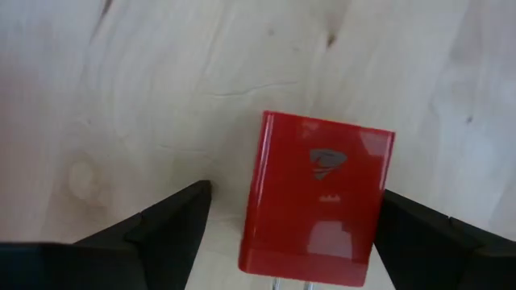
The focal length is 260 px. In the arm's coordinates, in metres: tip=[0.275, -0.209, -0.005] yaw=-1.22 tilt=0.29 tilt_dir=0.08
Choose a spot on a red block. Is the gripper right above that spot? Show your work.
Red block: at (318, 200)
Where the gripper would land: (284, 193)
Gap right in the picture: about 0.007 m
Gap up in the picture: about 0.003 m
Picture right, in the arm's axes = (cos(yaw), sin(yaw)) = (cos(-1.22), sin(-1.22)) = (0.344, -0.939)
Picture up, in the arm's axes = (-sin(yaw), cos(yaw)) = (0.939, 0.344)
Move = gap right * picture right + gap up * picture up = 0.007 * (0.344, -0.939) + 0.003 * (0.939, 0.344) = (0.005, -0.006) m
New position = tip + move = (0.275, -0.209) + (0.005, -0.006) = (0.280, -0.215) m
Length of the move = sqrt(0.005^2 + (-0.006)^2) = 0.008 m
Lined up (within 0.02 m)? 0.008 < 0.02, so yes
